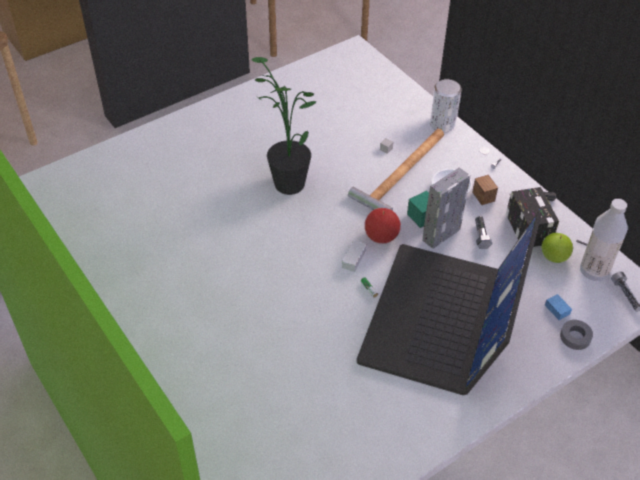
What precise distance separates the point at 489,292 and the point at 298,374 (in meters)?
0.450

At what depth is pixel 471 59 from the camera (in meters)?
2.715

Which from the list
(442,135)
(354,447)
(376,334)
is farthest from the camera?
(442,135)

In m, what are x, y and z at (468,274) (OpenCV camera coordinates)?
(0.321, 0.074, 1.925)

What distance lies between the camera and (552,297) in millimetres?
1876

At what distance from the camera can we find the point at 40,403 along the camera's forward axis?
2.513m

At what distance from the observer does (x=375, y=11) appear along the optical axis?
3.796 meters

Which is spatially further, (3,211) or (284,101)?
(284,101)

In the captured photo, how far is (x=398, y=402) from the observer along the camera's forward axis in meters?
1.728

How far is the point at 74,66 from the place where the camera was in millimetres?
3527

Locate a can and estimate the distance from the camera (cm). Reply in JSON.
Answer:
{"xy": [445, 105], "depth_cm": 217.8}

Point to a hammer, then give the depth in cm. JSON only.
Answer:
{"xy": [396, 175], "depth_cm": 210.9}

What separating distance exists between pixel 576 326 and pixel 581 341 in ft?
0.130

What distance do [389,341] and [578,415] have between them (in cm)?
95.3

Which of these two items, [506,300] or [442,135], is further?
[442,135]

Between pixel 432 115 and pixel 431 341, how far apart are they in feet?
2.193

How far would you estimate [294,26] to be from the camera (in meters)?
3.718

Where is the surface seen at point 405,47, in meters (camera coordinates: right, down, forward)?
(0.348, -0.784, 3.630)

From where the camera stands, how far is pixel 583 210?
2.582 meters
